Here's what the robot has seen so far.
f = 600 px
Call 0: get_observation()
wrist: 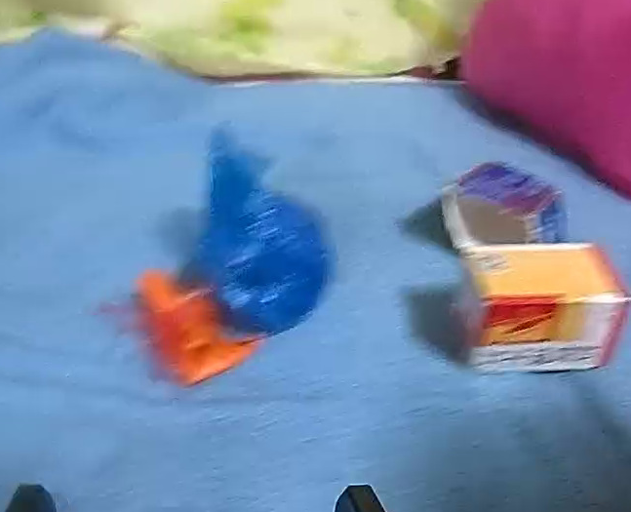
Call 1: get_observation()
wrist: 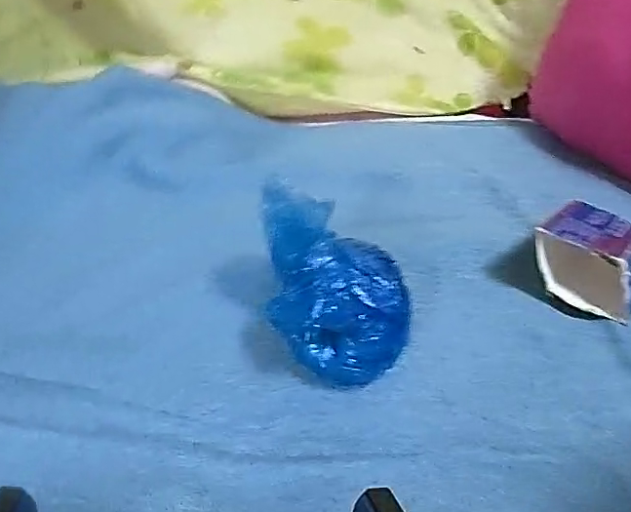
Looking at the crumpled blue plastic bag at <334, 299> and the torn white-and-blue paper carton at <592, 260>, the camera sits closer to the crumpled blue plastic bag.
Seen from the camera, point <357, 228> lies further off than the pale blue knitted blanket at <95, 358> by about 13.2 cm.
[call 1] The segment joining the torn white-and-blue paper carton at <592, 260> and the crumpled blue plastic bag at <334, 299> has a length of 16.6 cm.
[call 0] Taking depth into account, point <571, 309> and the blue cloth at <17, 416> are 27.2 cm apart.
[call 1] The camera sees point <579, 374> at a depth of 30.0 cm.
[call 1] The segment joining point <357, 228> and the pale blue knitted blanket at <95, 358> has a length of 21.6 cm.
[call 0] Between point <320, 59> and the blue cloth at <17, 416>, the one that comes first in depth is the blue cloth at <17, 416>.
